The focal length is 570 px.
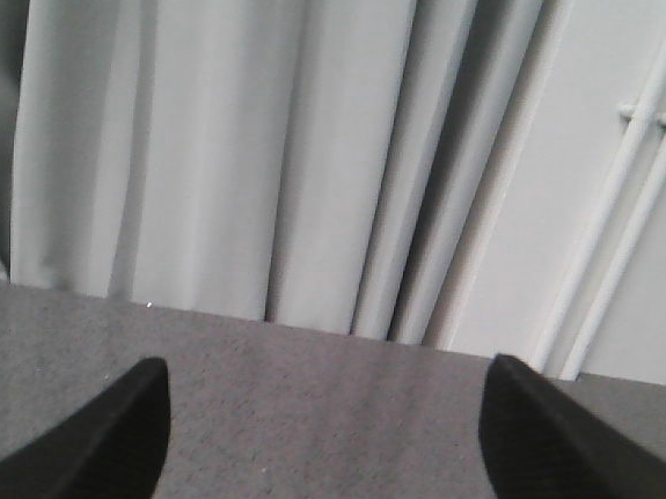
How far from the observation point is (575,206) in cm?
66.6

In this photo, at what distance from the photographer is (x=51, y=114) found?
58.2 centimetres

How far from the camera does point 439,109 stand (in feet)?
2.014

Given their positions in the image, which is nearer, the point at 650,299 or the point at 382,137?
the point at 382,137

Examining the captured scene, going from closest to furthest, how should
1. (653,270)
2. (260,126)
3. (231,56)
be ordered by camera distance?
(231,56) < (260,126) < (653,270)

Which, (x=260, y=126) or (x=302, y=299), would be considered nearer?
(x=260, y=126)

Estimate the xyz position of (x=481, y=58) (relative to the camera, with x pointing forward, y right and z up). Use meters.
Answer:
(0.611, 0.160, 0.206)

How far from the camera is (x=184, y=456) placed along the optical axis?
474mm

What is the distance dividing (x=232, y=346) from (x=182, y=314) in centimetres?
8.1

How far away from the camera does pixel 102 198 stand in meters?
0.649

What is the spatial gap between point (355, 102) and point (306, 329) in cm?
28.2

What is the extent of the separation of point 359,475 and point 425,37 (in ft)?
1.412

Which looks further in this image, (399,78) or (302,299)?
(302,299)

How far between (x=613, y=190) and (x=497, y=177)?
5.08 inches

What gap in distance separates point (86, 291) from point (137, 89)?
0.807 feet

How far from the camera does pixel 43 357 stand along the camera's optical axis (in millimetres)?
549

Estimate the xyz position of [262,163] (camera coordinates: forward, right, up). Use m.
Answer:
(0.622, -0.078, 0.094)

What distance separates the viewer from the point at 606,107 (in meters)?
0.625

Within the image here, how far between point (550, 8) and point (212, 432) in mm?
540

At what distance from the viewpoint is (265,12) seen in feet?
1.833

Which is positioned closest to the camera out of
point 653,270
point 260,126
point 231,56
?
point 231,56

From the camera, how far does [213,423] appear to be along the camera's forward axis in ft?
1.701

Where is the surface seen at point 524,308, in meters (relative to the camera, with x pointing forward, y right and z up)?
(0.715, 0.240, -0.074)
